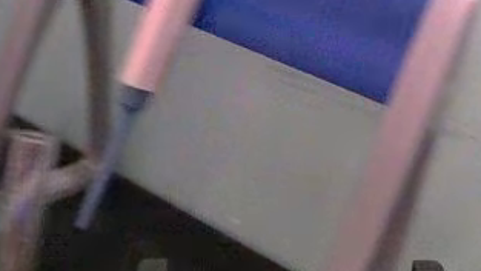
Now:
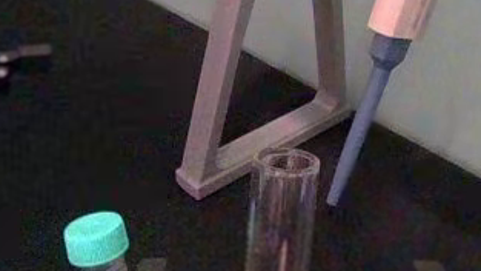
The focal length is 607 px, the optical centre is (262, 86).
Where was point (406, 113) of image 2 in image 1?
[160, 175]
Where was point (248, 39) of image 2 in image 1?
[23, 102]
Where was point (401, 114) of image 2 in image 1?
[153, 173]
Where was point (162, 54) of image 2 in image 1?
out of view
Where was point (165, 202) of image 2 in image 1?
out of view
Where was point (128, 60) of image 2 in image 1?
out of view
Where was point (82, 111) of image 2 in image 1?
out of view
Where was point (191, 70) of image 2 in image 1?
out of view
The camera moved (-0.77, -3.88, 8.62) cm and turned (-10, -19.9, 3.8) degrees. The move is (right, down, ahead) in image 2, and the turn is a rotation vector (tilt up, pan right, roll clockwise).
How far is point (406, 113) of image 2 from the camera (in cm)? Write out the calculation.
Match in image 1: (160, 175)
Lens distortion: small
With the camera's turn undone = (160, 175) rotated by (10, 19.9, -3.8) degrees = (376, 67)
Shift in y = 67 - 113 = -46 px
Pixels from centre = 67 - 86 = -19 px
Depth = (focal length * move down - pixels from centre * move ahead) / shift = (607 * (-3.88) - (-19) * 8.62) / (-46) = (-2355.16 - (-163.78)) / (-46) = -2191.38 / (-46) = 47.6 cm
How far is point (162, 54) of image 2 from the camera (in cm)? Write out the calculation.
Match in image 1: out of view, so can't triangulate
Depth: about 59.0 cm
